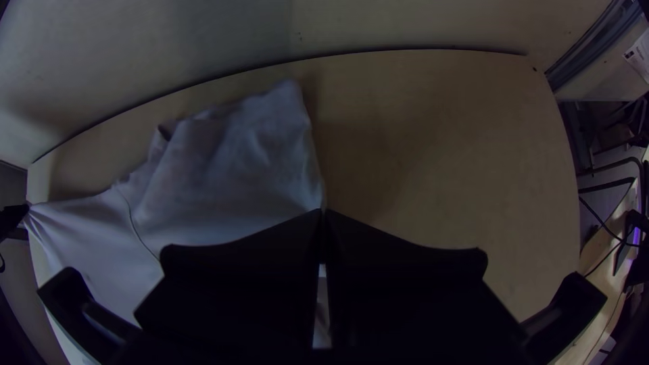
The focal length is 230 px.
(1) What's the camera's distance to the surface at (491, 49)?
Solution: 20.0 centimetres
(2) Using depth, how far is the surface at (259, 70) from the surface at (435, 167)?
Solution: 17.1 centimetres
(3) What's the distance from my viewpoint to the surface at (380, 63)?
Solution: 19.0 centimetres
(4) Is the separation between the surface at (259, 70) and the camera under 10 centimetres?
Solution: No
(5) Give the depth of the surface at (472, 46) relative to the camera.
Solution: 20.2 centimetres
